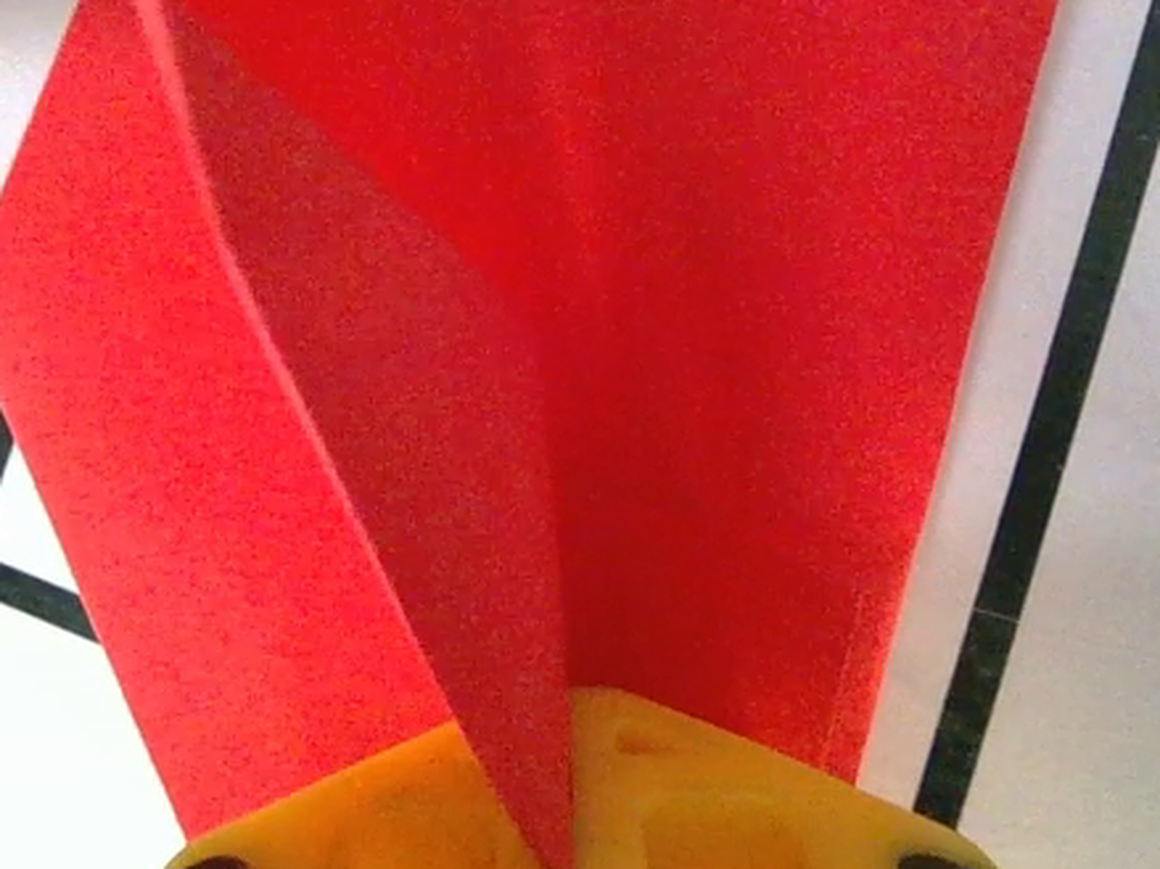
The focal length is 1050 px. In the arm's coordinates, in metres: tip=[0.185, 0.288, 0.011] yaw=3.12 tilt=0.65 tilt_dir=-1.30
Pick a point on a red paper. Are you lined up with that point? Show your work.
Red paper: at (704, 117)
Where the gripper would land if it went straight down: (574, 742)
Error right in the image ≈ 0.014 m
Error up in the image ≈ 0.057 m
Image right, in the arm's axes = (cos(yaw), sin(yaw)) = (cos(3.12), sin(3.12)) = (-1.000, 0.022)
Image up, in the arm's axes = (-sin(yaw), cos(yaw)) = (-0.022, -1.000)
Move = error right × image right + error up × image up = 0.014 × (-1.000, 0.022) + 0.057 × (-0.022, -1.000) = (-0.015, -0.057) m
Target = tip + move = (0.185, 0.288) + (-0.015, -0.057) = (0.170, 0.231) m
Distance to move = √((-0.015)² + (-0.057)²) = 0.059 m
Lined up (within 0.02 m)? 0.059 ≥ 0.02, so no
